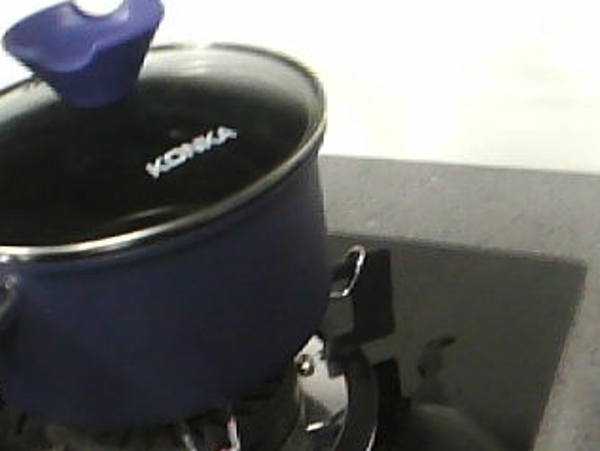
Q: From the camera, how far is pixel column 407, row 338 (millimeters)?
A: 466 millimetres
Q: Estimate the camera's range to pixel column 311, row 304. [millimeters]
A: 333 millimetres
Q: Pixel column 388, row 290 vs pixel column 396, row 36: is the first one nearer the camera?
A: Yes
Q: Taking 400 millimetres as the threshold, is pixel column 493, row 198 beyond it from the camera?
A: Yes
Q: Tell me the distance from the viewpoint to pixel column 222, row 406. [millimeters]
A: 324 millimetres
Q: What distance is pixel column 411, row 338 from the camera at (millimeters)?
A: 465 millimetres
